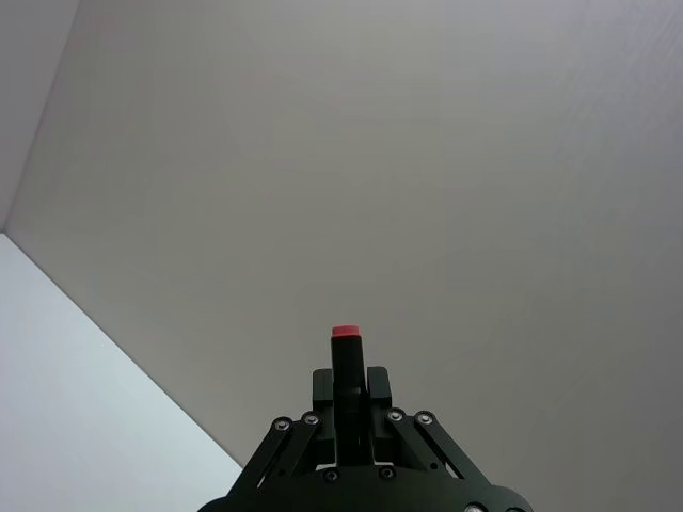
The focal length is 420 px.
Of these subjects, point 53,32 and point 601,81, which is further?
point 53,32

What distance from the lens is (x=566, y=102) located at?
0.339m

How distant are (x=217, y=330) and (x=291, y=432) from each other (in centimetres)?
38.1

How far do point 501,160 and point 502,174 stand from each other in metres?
0.012

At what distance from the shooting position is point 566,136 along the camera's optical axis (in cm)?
34.0

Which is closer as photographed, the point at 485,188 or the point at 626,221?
the point at 626,221

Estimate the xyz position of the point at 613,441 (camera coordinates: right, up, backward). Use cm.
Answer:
(21.2, -14.3, -32.2)

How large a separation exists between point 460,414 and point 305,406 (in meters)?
0.163

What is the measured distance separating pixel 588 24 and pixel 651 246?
0.181 m

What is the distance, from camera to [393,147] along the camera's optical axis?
0.404 meters

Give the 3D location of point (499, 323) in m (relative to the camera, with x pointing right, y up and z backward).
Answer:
(0.140, -0.058, -0.363)

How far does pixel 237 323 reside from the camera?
0.488 meters

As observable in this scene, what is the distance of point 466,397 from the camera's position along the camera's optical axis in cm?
37.4

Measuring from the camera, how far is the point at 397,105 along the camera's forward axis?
1.308 feet

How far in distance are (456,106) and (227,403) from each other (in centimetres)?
40.7

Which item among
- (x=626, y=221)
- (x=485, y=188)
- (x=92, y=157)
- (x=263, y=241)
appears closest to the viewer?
(x=626, y=221)

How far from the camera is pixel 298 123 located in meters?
0.444

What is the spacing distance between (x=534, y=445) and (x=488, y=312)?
11.5 centimetres

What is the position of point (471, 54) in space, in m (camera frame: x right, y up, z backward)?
(0.117, 0.178, -0.368)

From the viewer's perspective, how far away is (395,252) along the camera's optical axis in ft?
1.338

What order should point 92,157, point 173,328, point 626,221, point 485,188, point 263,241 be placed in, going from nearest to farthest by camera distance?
point 626,221, point 485,188, point 263,241, point 173,328, point 92,157

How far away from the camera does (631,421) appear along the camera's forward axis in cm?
31.7

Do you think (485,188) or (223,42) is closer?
(485,188)
